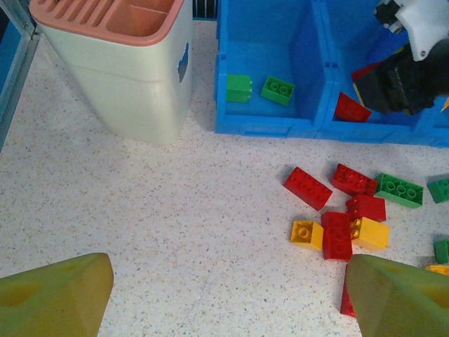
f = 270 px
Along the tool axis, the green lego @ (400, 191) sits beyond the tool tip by 28.5 centimetres.
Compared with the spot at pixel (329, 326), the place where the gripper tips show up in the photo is higher.
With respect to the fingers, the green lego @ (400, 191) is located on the right.
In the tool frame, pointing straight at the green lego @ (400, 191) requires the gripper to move down.
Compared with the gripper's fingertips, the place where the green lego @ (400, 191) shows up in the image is higher.
